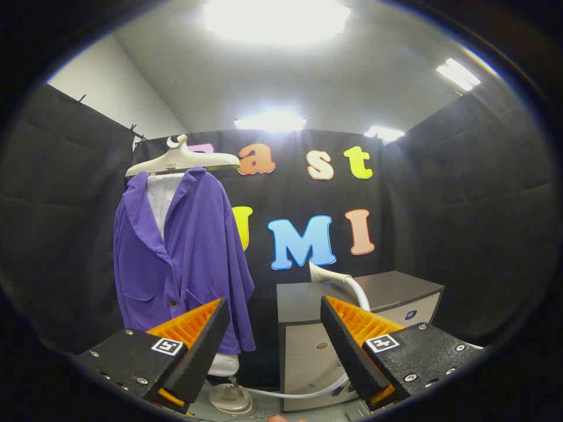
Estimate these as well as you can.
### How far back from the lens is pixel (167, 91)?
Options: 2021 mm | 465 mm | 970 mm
2021 mm

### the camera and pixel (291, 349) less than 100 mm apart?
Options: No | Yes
No

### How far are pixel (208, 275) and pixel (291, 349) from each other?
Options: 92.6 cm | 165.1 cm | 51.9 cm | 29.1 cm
29.1 cm

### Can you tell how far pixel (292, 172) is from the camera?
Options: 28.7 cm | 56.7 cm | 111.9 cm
111.9 cm

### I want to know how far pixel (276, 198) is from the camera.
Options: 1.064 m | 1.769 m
1.064 m

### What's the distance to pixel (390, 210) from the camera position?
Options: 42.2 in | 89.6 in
42.2 in

